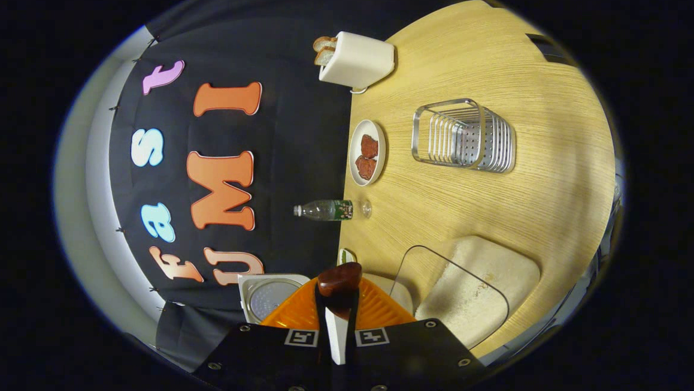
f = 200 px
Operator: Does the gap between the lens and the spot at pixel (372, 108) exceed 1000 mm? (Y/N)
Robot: N
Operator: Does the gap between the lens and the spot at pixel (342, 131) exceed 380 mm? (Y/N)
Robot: Y
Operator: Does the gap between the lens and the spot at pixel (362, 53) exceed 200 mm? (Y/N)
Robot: Y
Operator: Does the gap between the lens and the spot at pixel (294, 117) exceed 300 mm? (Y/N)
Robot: Y
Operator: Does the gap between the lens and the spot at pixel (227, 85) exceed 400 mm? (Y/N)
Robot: Y
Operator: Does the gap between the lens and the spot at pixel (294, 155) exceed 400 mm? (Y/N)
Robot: Y
